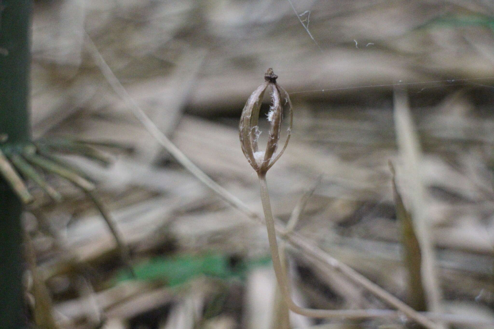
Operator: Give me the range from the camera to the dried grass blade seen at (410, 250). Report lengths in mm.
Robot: 190 millimeters
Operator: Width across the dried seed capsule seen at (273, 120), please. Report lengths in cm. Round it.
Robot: 1 centimeter
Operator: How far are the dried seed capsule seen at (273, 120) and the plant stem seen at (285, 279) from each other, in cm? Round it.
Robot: 5 centimeters
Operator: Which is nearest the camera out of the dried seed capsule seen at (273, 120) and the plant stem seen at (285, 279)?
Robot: the dried seed capsule
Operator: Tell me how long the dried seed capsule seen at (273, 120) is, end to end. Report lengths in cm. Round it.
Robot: 2 centimeters
